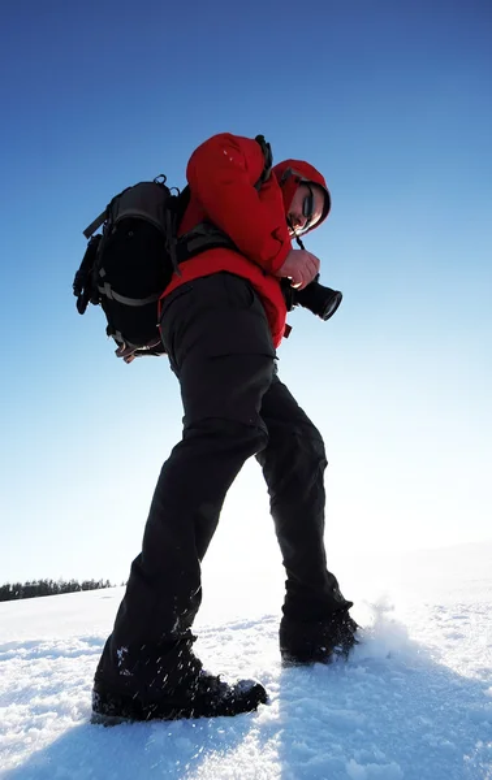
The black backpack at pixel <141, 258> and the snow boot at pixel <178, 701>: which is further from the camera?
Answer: the black backpack
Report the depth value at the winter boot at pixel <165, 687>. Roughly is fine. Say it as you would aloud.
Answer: one hundred seventeen centimetres
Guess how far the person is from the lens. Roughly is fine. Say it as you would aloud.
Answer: one hundred thirty-two centimetres
